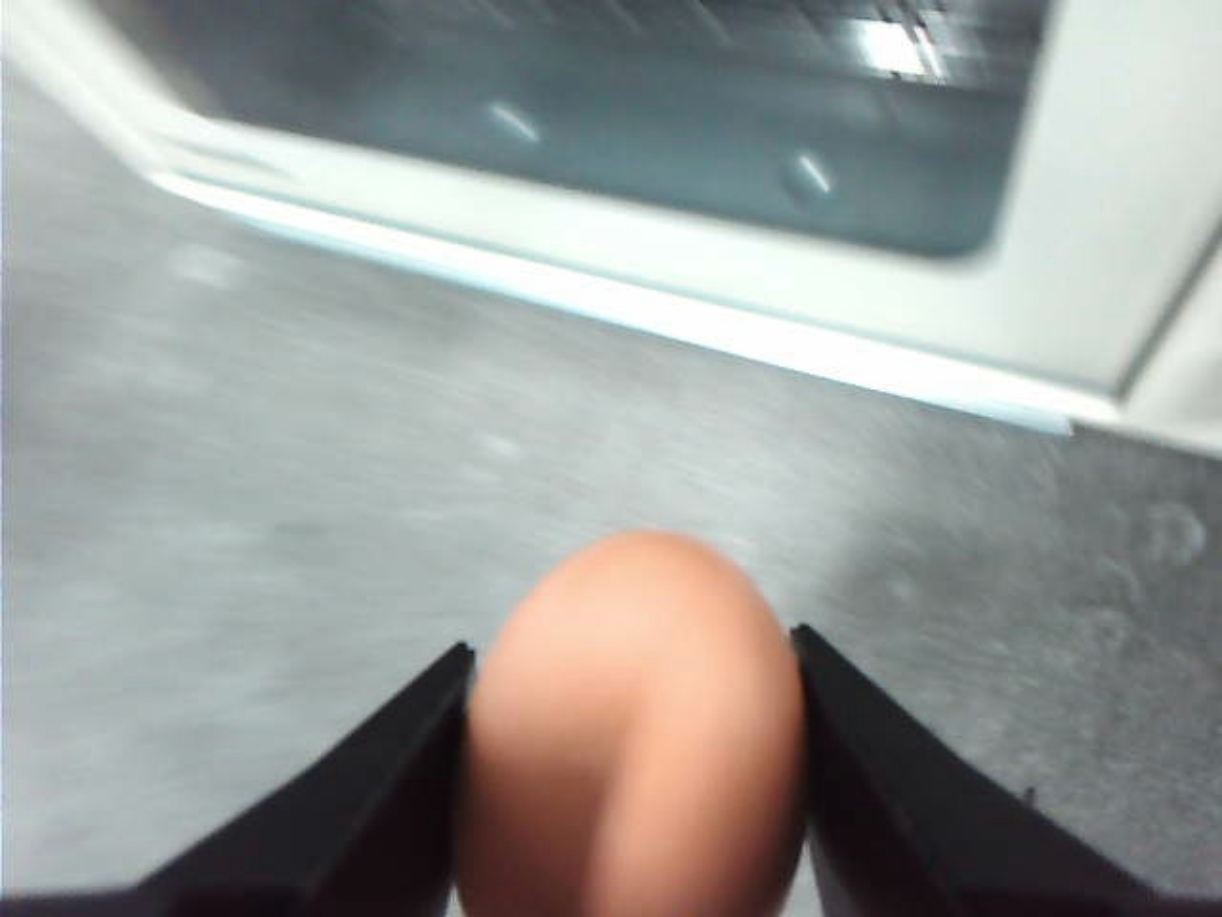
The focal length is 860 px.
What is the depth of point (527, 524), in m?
0.261
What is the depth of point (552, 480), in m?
0.264
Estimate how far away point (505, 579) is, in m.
0.255
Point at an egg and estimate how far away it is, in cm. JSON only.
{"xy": [634, 749], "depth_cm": 8.6}
